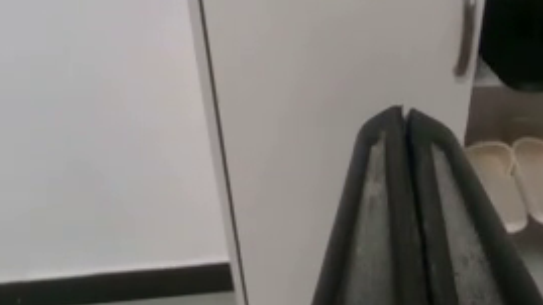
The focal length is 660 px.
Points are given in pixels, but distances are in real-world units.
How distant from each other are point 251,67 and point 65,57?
1.331 feet

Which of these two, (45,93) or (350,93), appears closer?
(350,93)

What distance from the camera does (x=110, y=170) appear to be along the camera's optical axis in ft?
3.356

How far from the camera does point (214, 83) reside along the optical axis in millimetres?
581

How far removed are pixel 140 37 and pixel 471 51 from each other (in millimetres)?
463

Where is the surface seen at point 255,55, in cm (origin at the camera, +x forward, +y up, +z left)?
(56.8, 8.2, 1.2)

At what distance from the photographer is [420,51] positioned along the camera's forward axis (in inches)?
22.89

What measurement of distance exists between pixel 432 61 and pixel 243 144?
191 millimetres

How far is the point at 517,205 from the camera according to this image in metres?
0.814

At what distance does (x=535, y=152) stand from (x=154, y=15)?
0.537 metres

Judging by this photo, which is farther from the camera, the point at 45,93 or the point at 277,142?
the point at 45,93

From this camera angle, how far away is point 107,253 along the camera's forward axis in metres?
1.137

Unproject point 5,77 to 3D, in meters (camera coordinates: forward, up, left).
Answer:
(0.912, 0.098, 0.344)

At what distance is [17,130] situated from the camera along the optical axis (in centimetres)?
96.6

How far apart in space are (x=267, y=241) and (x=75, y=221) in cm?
47.3

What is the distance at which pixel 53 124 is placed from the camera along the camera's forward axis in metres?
0.964

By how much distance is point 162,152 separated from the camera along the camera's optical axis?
1004 millimetres

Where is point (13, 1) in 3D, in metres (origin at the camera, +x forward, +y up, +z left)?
(0.844, 0.183, 0.308)

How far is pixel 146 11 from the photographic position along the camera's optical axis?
85.5cm

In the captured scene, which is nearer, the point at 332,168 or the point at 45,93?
the point at 332,168

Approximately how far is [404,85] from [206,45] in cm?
18.4
